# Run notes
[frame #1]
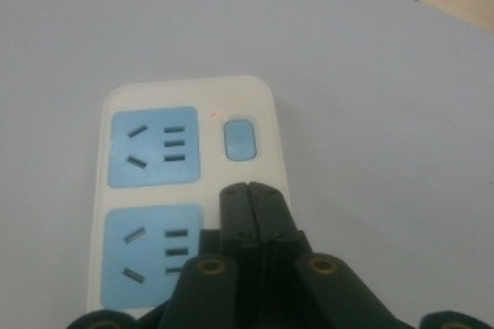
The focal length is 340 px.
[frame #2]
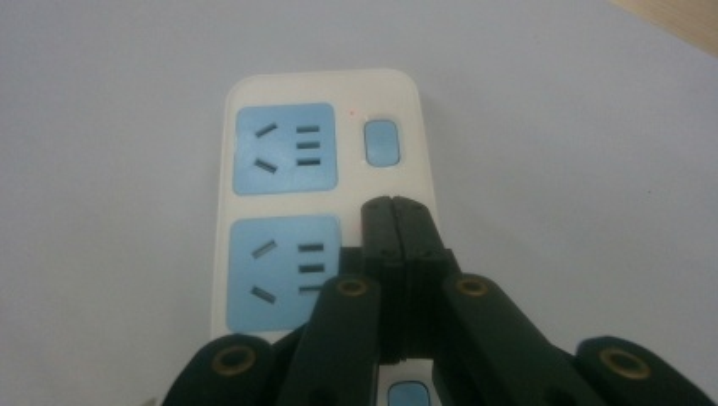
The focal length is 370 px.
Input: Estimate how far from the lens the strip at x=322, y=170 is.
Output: About 12.3 cm
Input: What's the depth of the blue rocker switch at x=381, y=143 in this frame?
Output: About 12.7 cm
